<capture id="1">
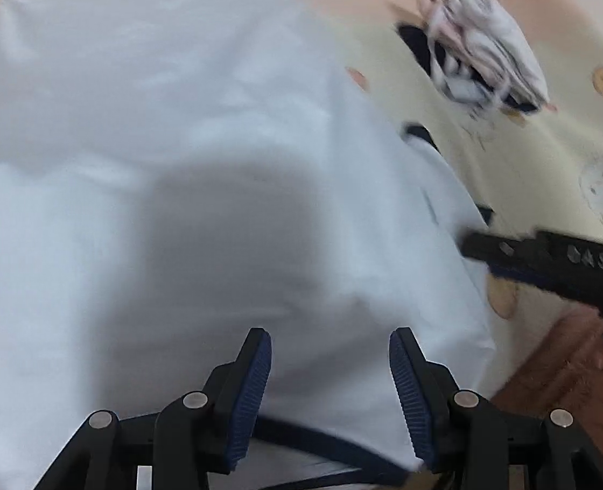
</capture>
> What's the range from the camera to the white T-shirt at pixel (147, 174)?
It's 17.1 centimeters away.
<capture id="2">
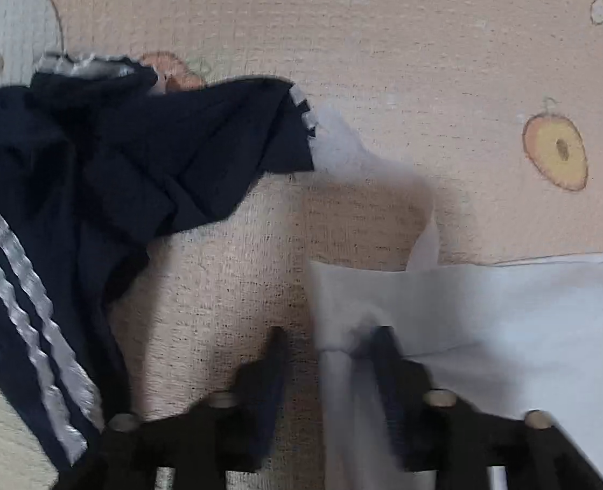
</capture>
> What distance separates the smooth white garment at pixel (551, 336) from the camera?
13.0 centimeters from the camera.
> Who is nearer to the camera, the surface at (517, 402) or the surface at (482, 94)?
It's the surface at (517, 402).
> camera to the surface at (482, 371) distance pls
It's roughly 12.7 centimeters from the lens.
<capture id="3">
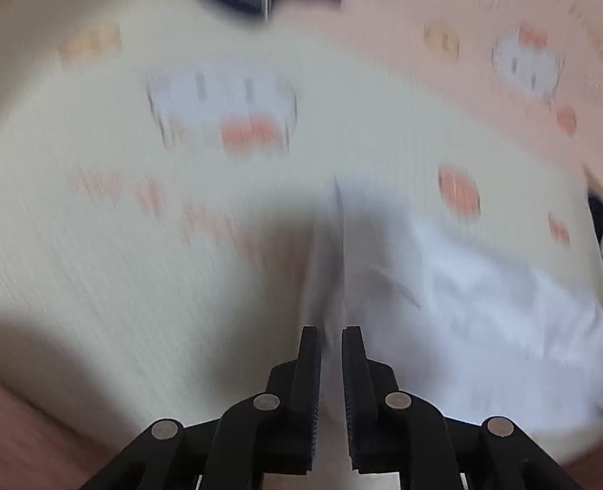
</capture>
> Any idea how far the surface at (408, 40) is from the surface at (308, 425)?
Around 51.7 centimeters, point to point.
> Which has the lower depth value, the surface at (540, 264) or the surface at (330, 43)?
The surface at (540, 264) is closer.
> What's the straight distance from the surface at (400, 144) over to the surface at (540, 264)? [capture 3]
That's roughly 20.7 centimeters.
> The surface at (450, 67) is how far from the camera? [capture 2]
Estimated at 16.4 centimeters.
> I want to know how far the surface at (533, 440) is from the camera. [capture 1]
5.6 centimeters from the camera.
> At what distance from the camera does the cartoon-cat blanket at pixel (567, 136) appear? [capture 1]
I'd estimate 40.0 centimeters.
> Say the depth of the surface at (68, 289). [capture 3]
Its depth is about 15.9 centimeters.
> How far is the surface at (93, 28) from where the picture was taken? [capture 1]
About 20.4 centimeters from the camera.
